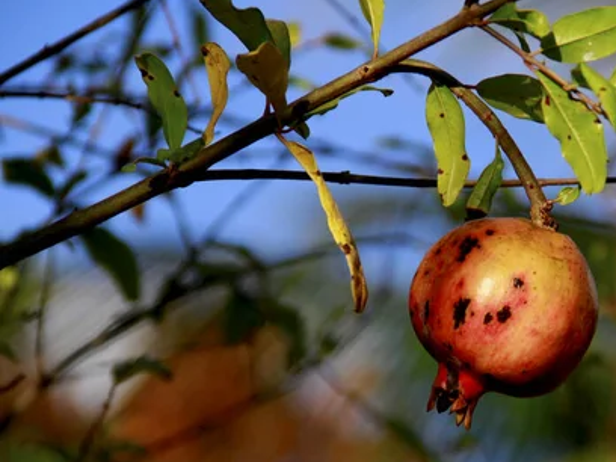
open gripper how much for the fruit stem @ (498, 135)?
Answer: About 0.2 inches
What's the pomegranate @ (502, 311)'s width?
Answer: About 2.7 inches
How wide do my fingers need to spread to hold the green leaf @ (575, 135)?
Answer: About 0.6 inches
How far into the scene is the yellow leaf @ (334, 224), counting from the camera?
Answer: About 21.9 inches
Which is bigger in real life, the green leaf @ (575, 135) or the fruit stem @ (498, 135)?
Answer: The fruit stem
